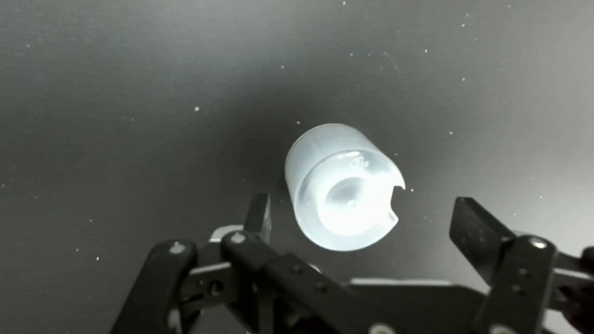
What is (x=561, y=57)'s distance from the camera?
0.216 metres

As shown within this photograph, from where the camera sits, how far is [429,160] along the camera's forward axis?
0.231 metres

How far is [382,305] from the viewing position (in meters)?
0.086

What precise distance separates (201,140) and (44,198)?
0.327 feet

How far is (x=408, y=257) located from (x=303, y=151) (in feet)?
0.425

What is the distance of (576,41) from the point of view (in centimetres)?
21.4

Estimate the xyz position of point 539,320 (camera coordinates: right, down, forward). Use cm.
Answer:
(5.2, 3.3, 7.3)

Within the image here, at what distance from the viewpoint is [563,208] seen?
26.3 cm

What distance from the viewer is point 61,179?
0.656 feet

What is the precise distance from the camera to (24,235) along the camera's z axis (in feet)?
0.687

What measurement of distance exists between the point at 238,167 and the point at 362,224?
3.33 inches

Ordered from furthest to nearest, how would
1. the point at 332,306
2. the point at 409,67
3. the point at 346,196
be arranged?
1. the point at 409,67
2. the point at 346,196
3. the point at 332,306

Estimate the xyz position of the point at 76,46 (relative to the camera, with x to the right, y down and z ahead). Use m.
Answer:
(-0.115, -0.063, 0.176)

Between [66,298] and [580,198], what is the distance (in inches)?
14.99

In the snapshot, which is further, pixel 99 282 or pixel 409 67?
pixel 99 282

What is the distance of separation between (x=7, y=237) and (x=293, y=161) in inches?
7.15

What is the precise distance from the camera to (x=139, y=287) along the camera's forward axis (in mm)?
89

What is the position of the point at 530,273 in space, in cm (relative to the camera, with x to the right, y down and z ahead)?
(6.2, 2.8, 9.1)

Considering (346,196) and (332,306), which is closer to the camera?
(332,306)

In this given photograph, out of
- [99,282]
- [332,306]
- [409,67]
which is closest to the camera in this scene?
[332,306]

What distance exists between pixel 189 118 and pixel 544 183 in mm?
254

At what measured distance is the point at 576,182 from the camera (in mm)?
255

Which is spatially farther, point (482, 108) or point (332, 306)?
point (482, 108)
